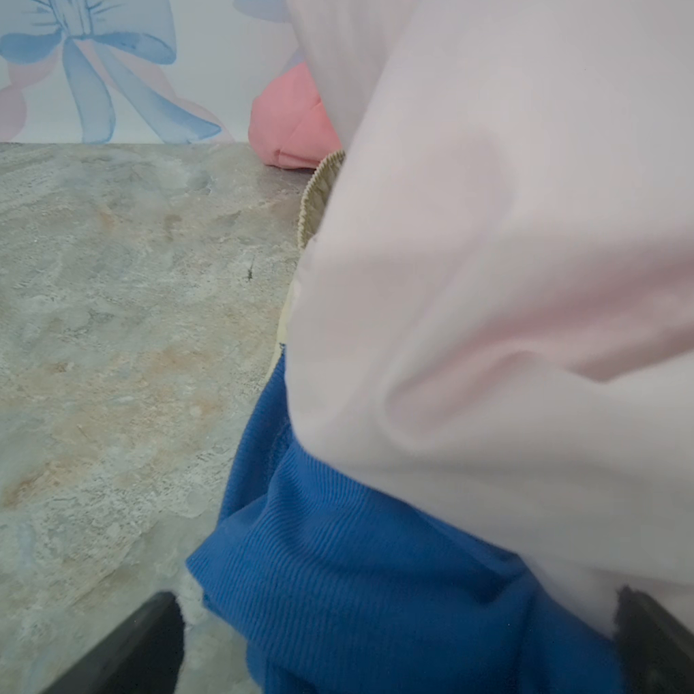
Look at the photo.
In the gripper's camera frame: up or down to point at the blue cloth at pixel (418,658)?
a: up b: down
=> b: down
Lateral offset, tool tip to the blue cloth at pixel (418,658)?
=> right by 0.4 cm
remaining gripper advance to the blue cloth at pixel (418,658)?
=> 0.9 cm
